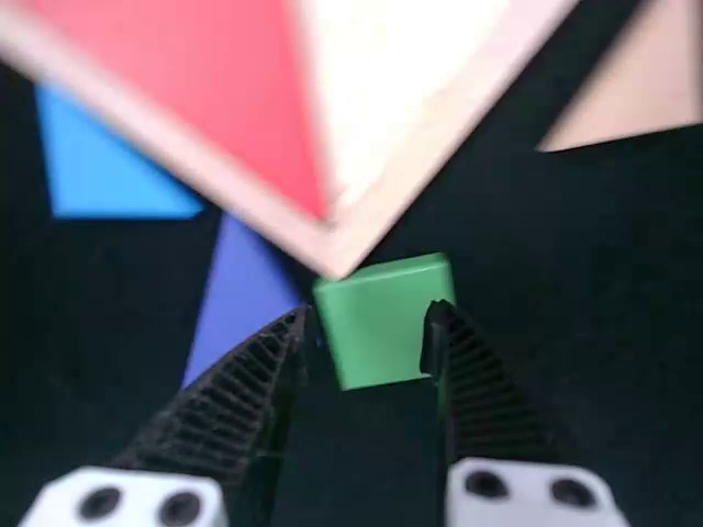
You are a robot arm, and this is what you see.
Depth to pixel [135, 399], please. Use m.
0.163 metres.

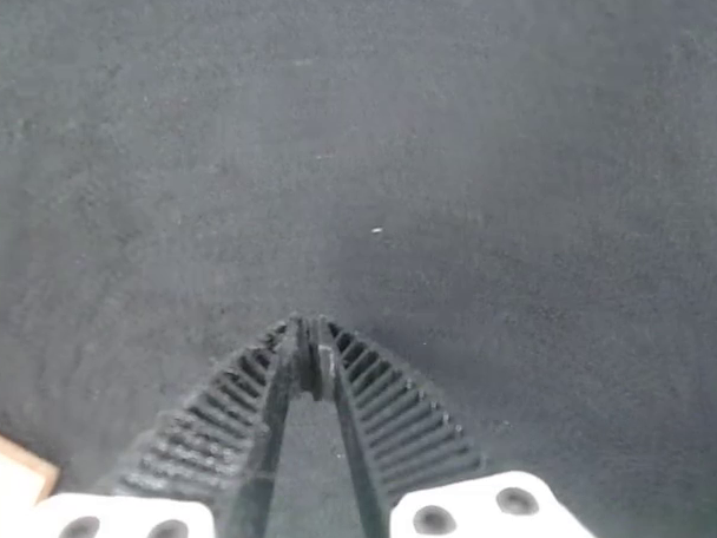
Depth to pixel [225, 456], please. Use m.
0.087 metres.

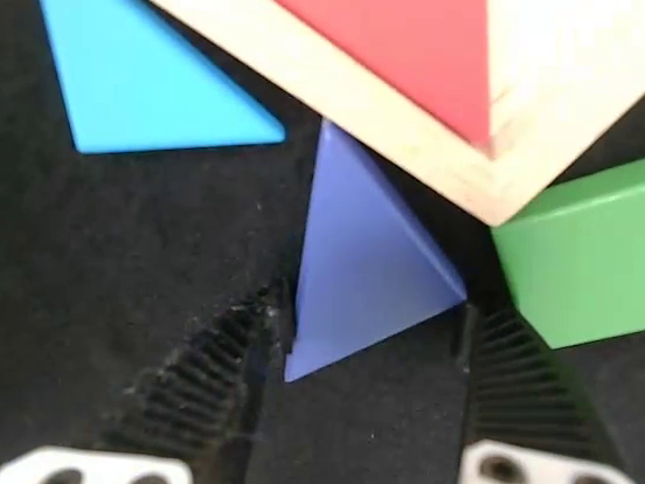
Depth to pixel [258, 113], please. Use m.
0.092 metres.

